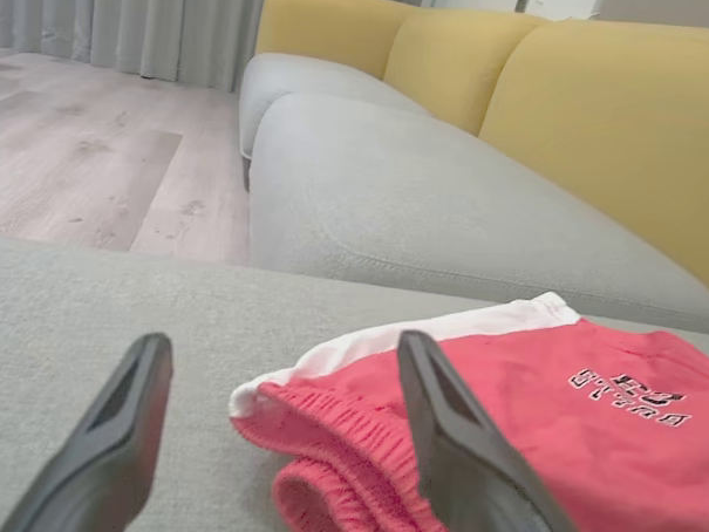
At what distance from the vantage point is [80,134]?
1948 mm

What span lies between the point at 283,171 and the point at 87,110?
5.502ft

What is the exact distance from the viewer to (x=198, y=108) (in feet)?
9.238

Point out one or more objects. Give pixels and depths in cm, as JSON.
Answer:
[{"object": "shorts", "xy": [586, 455], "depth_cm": 24.4}]

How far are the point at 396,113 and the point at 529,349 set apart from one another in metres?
1.125

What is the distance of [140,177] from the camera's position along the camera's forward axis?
5.515ft

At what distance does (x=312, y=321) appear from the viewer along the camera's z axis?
1.160ft

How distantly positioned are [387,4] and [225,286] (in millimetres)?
2664

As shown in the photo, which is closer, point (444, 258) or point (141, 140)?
point (444, 258)

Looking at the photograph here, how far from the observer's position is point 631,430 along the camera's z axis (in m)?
0.294

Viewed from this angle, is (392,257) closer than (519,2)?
Yes

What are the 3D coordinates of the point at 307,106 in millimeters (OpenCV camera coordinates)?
(-110, -363, 1330)

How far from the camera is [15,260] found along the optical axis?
0.347 metres

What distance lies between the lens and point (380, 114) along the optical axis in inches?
52.40

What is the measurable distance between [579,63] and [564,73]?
0.044m

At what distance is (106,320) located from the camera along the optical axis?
0.296 meters

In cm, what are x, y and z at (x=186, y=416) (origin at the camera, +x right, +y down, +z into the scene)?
(-7.3, 6.6, 24.0)
